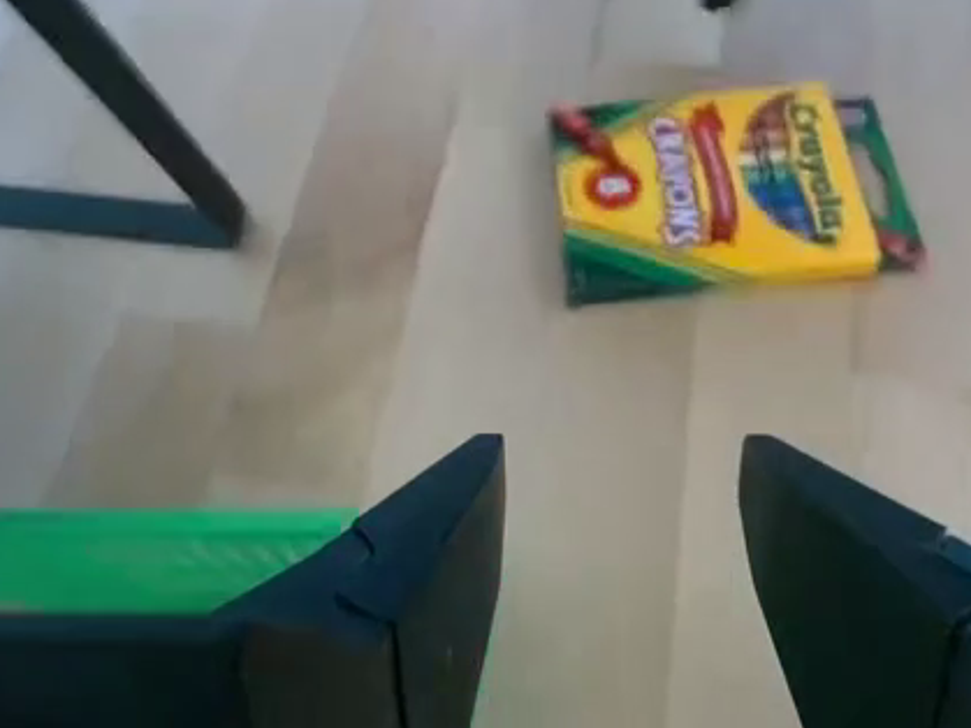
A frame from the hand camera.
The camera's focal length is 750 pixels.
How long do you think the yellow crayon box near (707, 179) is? Roughly 4.5 inches.
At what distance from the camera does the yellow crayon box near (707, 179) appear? Roughly 9.6 inches.
